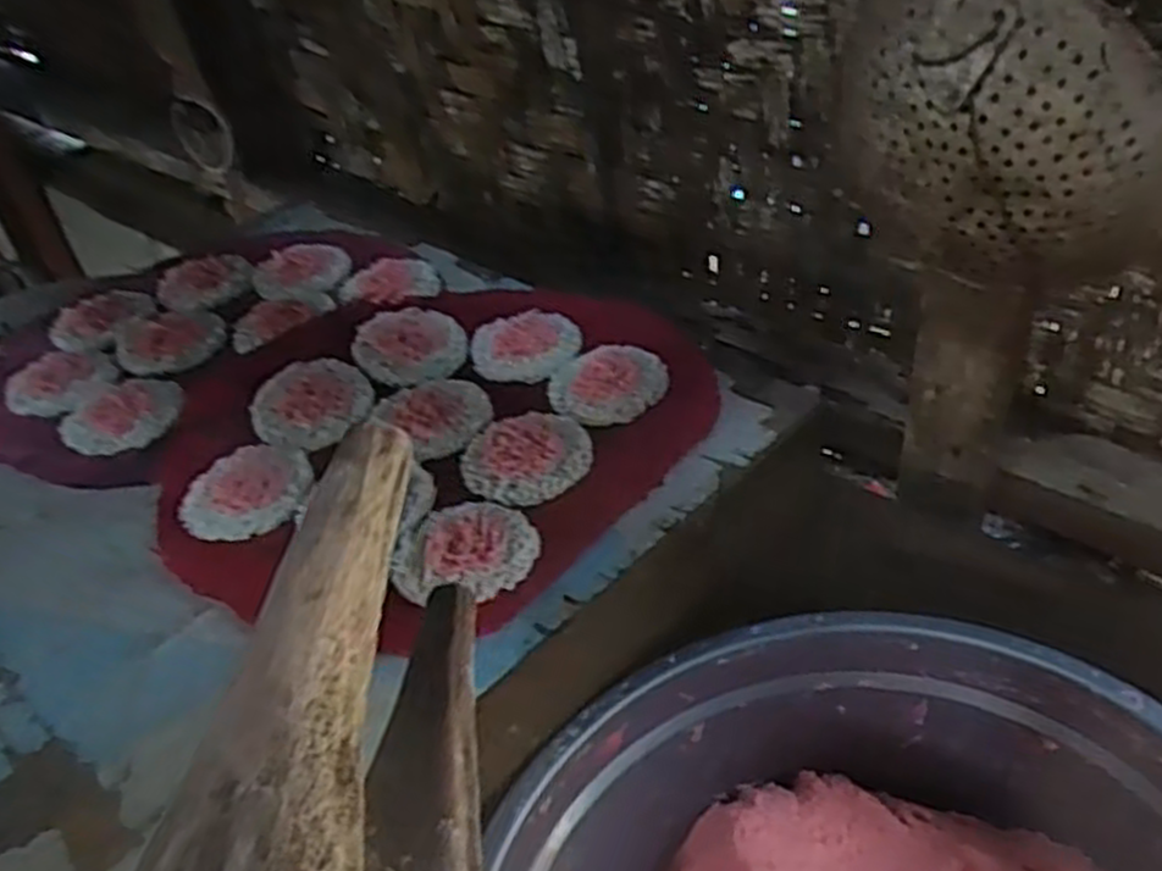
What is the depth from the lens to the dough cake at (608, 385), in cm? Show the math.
Edges: (547, 385), (669, 385)
Physical span across the line of sight ~ 8.2 cm
Span in the image = 669 - 547 = 122 px
Focal length ~ 960 px
Distance from the camera = focal length * physical span / span in the image = 960 * 8.2 / 122 = 64.5 cm
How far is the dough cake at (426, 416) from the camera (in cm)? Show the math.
Edges: (415, 457), (484, 391)
Physical span across the line of sight ~ 6.4 cm
Span in the image = sqrt((484 - 415)**2 + (457 - 391)**2) = 95 px
Distance from the camera = focal length * physical span / span in the image = 960 * 6.4 / 95 = 64.7 cm
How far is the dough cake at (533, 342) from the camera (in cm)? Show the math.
Edges: (471, 363), (581, 334)
Physical span across the line of sight ~ 8.1 cm
Span in the image = sqrt((581 - 471)**2 + (363 - 334)**2) = 114 px
Distance from the camera = focal length * physical span / span in the image = 960 * 8.1 / 114 = 68.2 cm
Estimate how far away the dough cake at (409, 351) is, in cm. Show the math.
Edges: (351, 346), (467, 346)
Physical span across the line of sight ~ 8.4 cm
Span in the image = 467 - 351 = 116 px
Distance from the camera = focal length * physical span / span in the image = 960 * 8.4 / 116 = 69.5 cm
